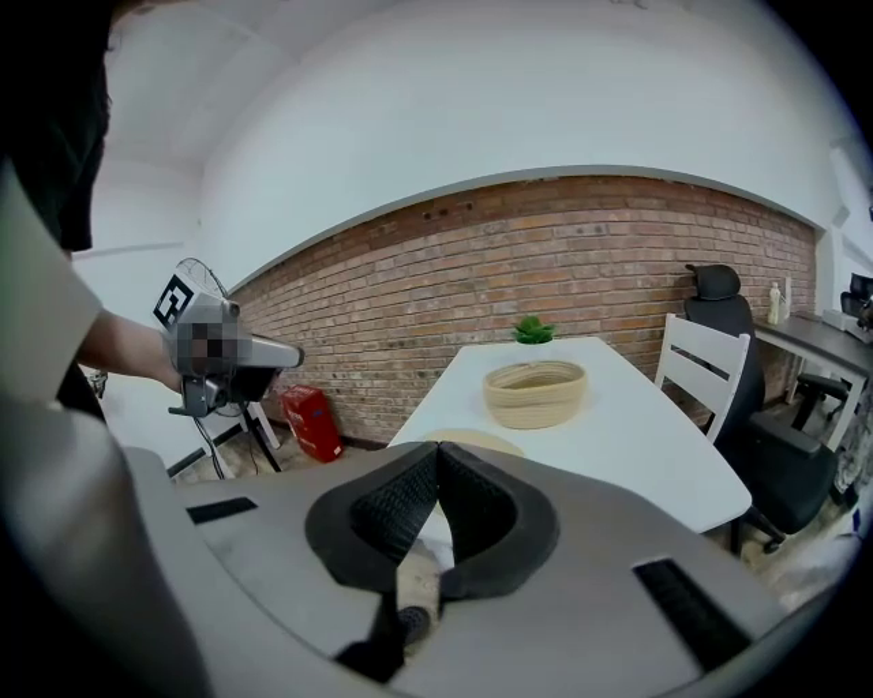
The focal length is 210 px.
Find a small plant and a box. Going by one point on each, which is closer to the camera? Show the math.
Small plant: pixel (532, 331), depth ≈ 55.2 cm
Box: pixel (535, 391), depth ≈ 35.1 cm
Comparison: 35.1 < 55.2
Closer: box
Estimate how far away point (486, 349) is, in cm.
88.6
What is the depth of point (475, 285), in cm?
90.7
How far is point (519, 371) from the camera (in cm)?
47.3
